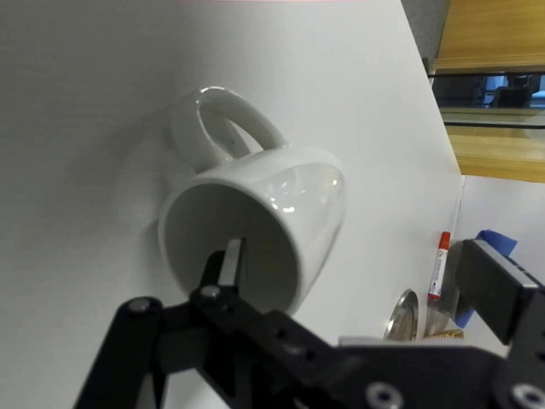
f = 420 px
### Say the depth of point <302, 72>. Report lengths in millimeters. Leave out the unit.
277

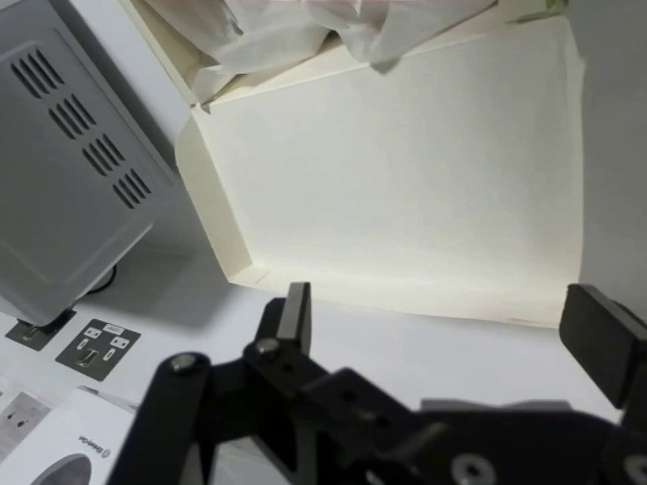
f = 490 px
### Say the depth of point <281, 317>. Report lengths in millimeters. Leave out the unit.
140

